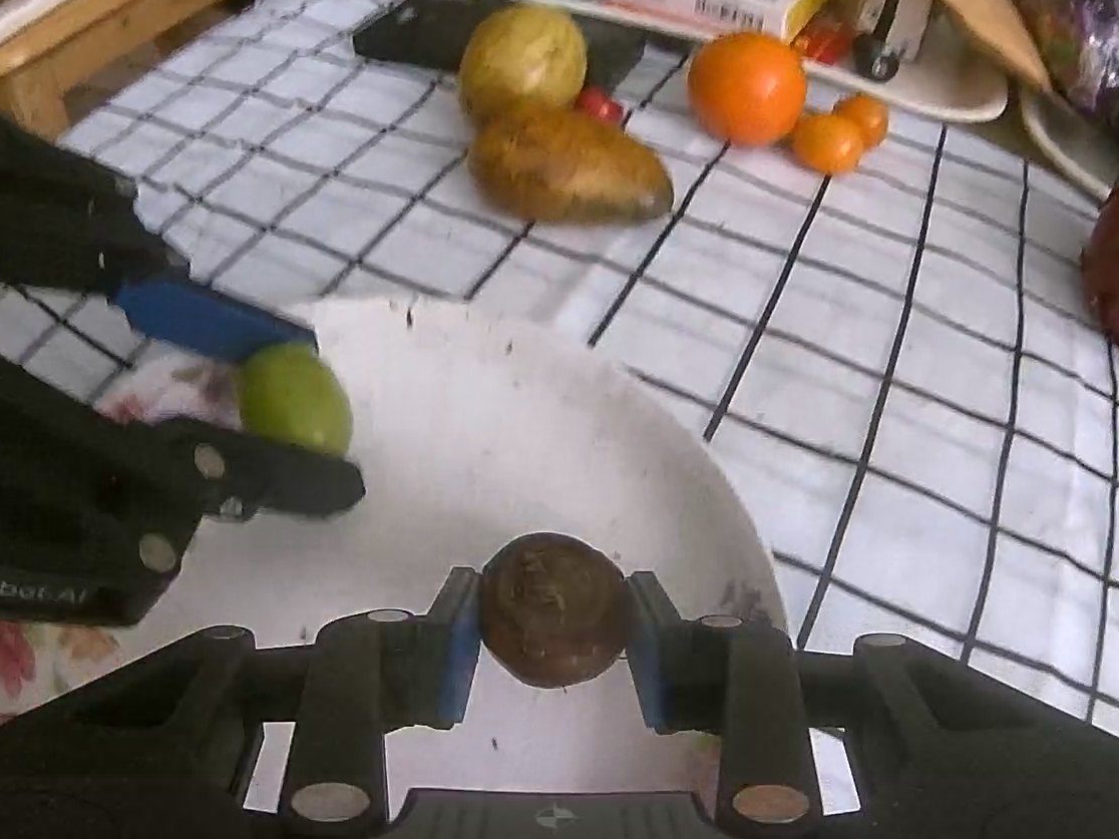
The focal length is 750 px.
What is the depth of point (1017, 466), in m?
0.21
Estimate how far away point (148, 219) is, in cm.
28.3
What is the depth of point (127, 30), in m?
0.62
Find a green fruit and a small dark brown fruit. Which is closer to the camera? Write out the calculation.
Green fruit: at (292, 399), depth ≈ 16.7 cm
Small dark brown fruit: at (553, 611), depth ≈ 12.9 cm
Compare the depths: 12.9 < 16.7
Answer: small dark brown fruit
